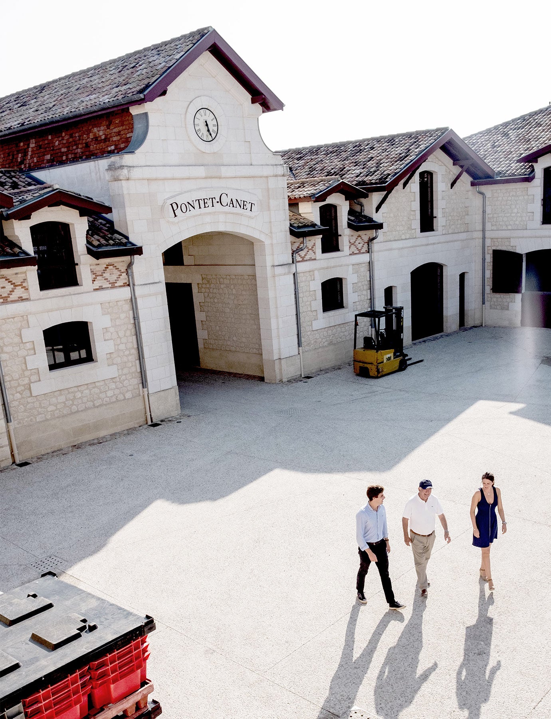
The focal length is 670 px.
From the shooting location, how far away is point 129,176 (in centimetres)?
1508

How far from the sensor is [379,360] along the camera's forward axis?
19.2m

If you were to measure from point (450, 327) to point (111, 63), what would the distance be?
1514 cm

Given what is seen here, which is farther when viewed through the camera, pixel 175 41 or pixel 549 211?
pixel 549 211

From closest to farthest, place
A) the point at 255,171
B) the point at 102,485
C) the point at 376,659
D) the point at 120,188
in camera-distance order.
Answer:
the point at 376,659 → the point at 102,485 → the point at 120,188 → the point at 255,171

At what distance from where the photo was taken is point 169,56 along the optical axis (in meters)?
16.0

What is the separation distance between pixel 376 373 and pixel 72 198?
9.72 m

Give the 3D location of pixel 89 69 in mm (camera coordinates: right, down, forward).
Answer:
(-5424, -8466, 19500)

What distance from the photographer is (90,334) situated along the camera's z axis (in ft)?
49.4

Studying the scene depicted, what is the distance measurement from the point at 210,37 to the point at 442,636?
14020mm

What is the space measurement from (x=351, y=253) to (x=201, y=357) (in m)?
5.91

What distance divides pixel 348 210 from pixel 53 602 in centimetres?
1733

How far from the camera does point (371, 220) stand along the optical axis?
2175 cm

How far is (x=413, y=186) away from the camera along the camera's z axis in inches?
918

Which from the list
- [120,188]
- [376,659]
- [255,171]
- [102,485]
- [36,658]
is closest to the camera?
[36,658]

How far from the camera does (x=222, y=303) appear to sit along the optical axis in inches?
809

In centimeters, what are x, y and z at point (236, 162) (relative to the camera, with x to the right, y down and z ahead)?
(-100, -513, 1742)

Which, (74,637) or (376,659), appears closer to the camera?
(74,637)

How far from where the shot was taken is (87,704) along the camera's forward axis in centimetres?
544

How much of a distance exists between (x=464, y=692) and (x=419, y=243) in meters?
19.0

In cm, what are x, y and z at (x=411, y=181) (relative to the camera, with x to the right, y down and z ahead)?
(470, -615, 2316)

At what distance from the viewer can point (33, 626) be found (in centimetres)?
557

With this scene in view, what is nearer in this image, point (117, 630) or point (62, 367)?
point (117, 630)
